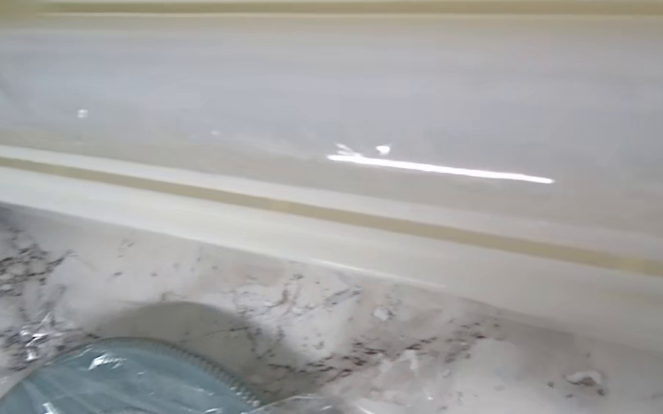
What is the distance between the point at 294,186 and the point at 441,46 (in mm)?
50

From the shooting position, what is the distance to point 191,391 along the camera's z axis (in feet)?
0.662

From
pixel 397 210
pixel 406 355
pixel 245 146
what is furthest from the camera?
pixel 406 355

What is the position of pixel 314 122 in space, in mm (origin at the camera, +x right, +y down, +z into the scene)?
(-4, -20, 136)

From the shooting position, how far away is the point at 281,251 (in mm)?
125

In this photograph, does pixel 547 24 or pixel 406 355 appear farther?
pixel 406 355

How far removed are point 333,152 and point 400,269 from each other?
37mm

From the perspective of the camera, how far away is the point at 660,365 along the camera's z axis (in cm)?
14.7

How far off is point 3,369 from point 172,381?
11.6 centimetres

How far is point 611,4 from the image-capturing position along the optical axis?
0.374 feet

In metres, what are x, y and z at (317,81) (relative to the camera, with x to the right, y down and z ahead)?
(-0.003, -0.031, 0.139)

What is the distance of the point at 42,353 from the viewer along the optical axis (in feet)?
0.828

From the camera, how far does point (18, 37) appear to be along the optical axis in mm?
190

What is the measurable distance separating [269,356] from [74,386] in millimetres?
96

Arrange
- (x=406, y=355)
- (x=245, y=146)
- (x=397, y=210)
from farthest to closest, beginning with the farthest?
(x=406, y=355) > (x=245, y=146) > (x=397, y=210)

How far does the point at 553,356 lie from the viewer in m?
0.161

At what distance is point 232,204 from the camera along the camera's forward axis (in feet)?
0.436

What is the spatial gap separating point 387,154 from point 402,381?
0.299ft

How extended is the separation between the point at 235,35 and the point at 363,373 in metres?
0.118

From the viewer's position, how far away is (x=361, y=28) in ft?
0.456

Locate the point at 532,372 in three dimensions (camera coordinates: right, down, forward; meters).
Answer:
(0.071, 0.054, 0.162)

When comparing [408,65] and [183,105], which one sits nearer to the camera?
[408,65]

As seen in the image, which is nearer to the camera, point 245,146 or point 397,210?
point 397,210
